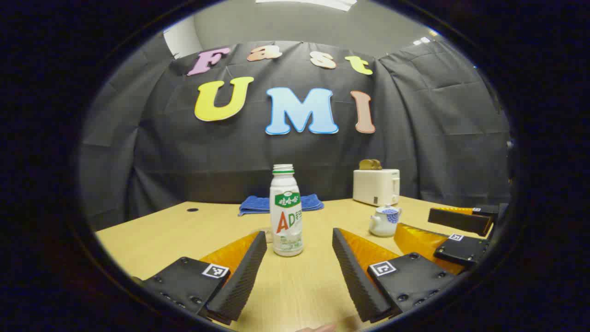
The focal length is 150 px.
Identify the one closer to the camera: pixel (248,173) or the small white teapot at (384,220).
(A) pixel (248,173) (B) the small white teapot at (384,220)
B
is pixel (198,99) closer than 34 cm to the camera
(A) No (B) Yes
A
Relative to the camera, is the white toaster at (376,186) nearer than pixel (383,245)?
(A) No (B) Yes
A
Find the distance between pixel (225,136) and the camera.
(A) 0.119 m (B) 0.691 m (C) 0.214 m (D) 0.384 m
B
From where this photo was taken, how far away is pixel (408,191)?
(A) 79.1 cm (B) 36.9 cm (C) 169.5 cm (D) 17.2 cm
A
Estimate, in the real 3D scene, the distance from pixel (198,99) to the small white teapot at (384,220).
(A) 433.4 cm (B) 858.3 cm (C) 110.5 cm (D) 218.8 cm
C
